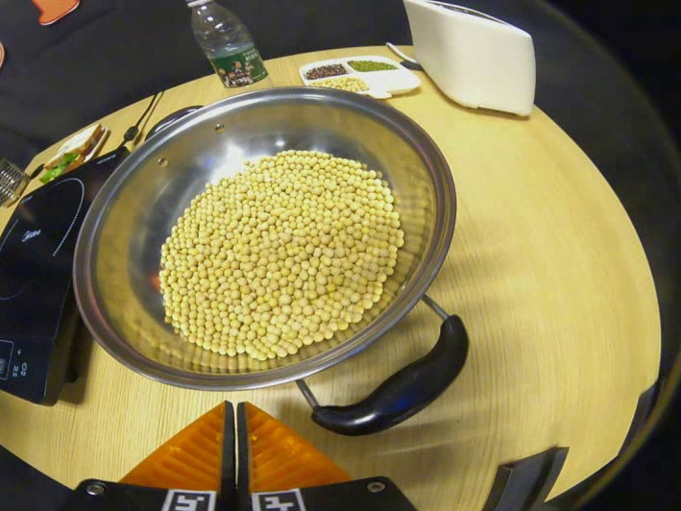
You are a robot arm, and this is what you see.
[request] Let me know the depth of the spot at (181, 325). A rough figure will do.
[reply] ~179 millimetres.
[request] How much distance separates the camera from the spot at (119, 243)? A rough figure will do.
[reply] ~195 millimetres.
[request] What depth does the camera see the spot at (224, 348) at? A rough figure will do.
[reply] ~168 millimetres.
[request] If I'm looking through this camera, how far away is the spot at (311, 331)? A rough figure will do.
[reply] ~173 millimetres.
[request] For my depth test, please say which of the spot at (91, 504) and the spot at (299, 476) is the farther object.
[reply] The spot at (299, 476).
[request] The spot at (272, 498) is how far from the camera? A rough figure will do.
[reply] ~53 millimetres.
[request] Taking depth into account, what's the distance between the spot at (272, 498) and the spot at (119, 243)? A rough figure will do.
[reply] ~222 millimetres.
